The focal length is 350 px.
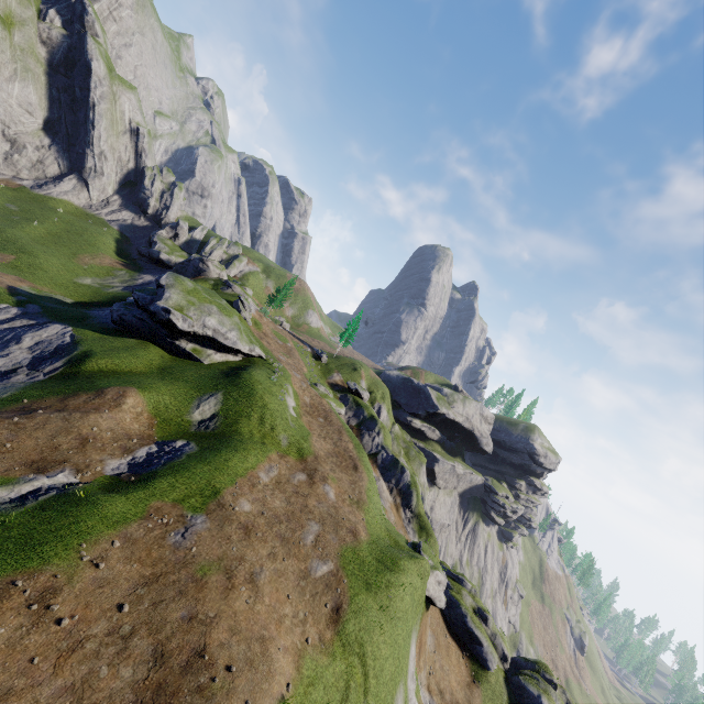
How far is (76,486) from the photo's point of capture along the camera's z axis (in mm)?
18844

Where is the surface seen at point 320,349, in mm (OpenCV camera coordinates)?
(-5856, -514, 65750)

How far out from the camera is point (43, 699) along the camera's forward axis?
10922mm

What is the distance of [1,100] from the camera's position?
59.4 metres

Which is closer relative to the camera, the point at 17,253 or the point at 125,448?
the point at 125,448

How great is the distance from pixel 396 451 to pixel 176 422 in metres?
37.1

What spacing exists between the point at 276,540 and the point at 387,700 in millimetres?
10456

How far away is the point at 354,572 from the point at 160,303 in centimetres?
2906

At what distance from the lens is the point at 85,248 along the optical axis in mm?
56344

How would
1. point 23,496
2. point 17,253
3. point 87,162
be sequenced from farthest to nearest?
point 87,162 > point 17,253 > point 23,496

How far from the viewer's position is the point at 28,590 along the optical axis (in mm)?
13047

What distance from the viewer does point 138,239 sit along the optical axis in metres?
68.7

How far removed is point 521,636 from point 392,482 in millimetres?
62083

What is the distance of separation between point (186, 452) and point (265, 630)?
502 inches

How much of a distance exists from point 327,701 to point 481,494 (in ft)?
218

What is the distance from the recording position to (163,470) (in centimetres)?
2192

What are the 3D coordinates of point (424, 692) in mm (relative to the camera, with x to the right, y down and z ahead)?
(5437, 25691, 26562)

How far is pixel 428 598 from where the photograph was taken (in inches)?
1101

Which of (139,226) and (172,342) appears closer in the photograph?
(172,342)

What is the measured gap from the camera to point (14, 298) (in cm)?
3581

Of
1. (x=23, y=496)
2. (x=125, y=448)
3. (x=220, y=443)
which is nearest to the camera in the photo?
(x=23, y=496)

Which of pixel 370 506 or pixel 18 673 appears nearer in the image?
pixel 18 673

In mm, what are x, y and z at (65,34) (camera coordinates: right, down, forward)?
(-55662, -61644, 68375)
